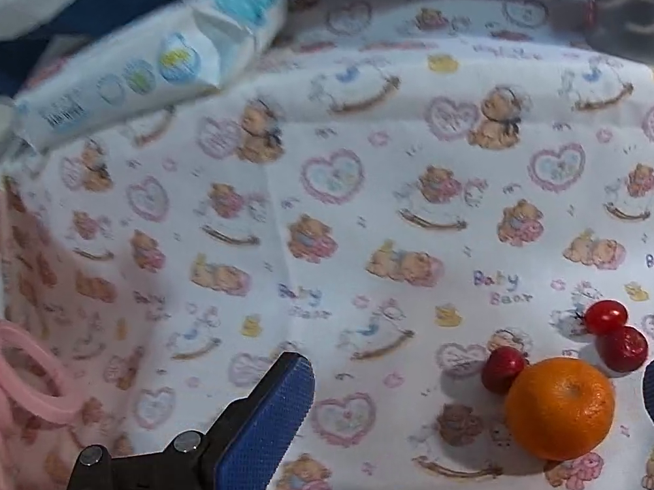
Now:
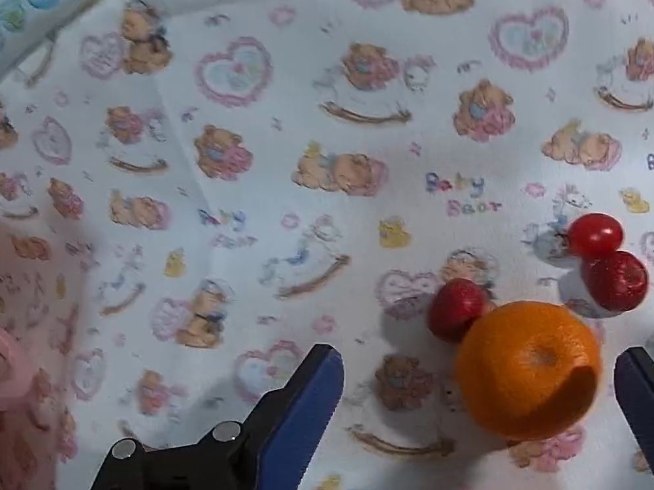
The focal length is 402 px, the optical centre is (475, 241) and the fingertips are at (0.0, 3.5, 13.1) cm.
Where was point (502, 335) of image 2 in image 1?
[541, 376]
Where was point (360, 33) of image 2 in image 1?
[435, 159]
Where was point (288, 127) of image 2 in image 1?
[370, 226]
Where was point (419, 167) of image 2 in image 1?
[469, 265]
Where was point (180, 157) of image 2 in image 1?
[274, 237]
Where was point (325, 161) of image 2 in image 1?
[395, 256]
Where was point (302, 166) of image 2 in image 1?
[376, 258]
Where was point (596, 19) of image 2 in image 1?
[605, 150]
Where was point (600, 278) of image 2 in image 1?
[611, 347]
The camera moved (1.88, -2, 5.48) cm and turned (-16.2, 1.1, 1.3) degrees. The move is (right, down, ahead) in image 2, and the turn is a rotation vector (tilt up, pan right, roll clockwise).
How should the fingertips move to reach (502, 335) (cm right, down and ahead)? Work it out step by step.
Match in image 1: (541, 376)
Lens distortion: too large to triangulate
Depth by eye ≈ 12.6 cm
Right of the camera = (x − centre x) × depth ÷ focal length = (502 − 475) × 12.6 ÷ 402 = 0.8 cm
Down from the camera = (y − centre y) × depth ÷ focal length = (335 − 241) × 12.6 ÷ 402 = 2.9 cm
Offset = (right, down, depth) − fingertips = (0.8, 2.9, 12.6) − (0.0, 3.5, 13.1) = (0.8, -0.6, -0.5) cm
Between the fingers? yes
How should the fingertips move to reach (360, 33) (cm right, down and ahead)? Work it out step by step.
Match in image 1: (435, 159)
Lens distortion: too large to triangulate
Depth by eye ≈ 14.3 cm
Right of the camera ≈ -4.7 cm
Down from the camera ≈ -8.5 cm
Offset = (right, down, depth) − fingertips = (-4.7, -8.5, 14.3) − (0.0, 3.5, 13.1) = (-4.7, -12.0, 1.2) cm
Between the fingers? no
